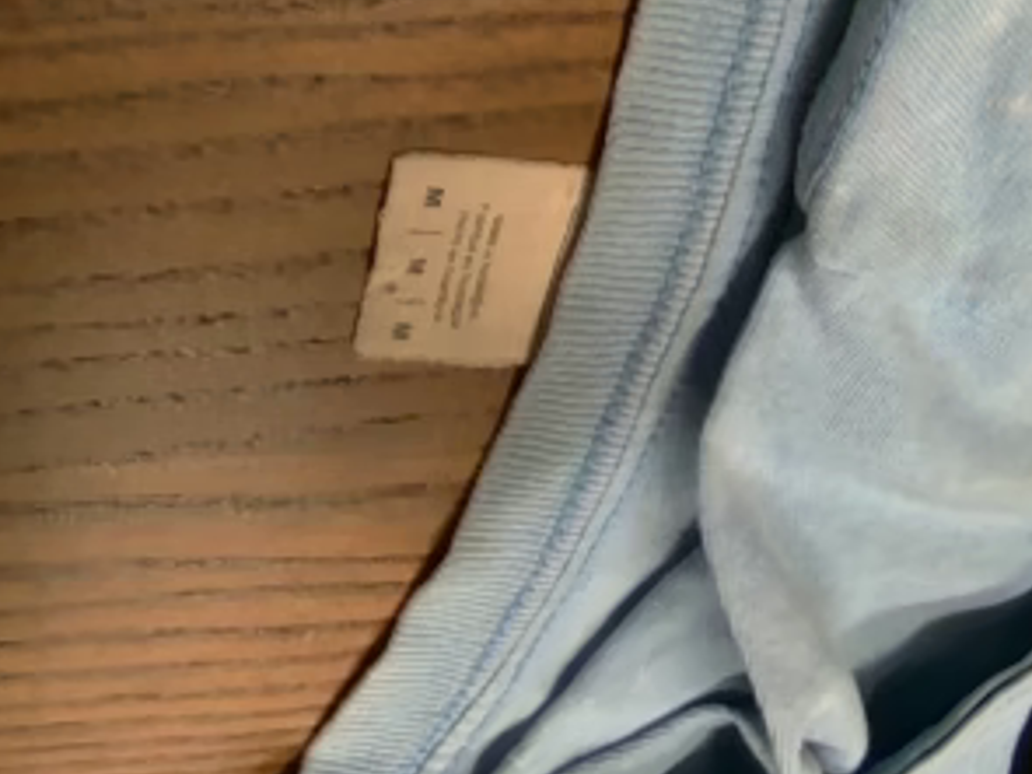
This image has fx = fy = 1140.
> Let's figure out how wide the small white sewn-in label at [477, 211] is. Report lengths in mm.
I'd say 23 millimeters.
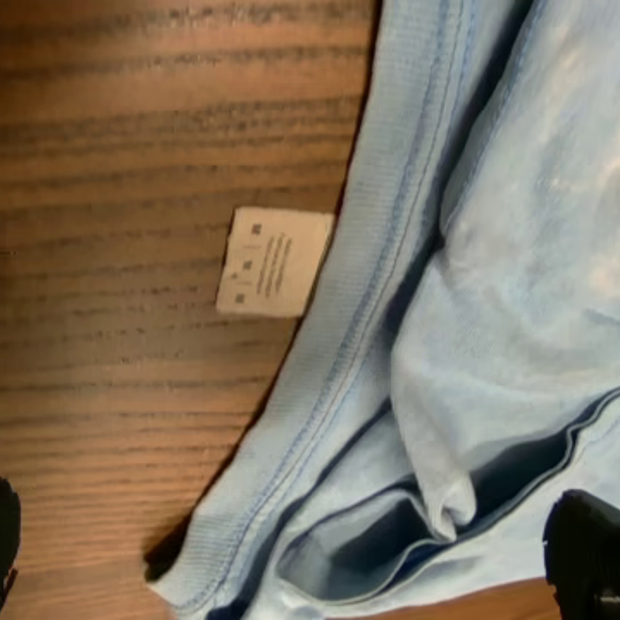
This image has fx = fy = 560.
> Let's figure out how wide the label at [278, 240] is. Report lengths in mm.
I'd say 22 millimeters.
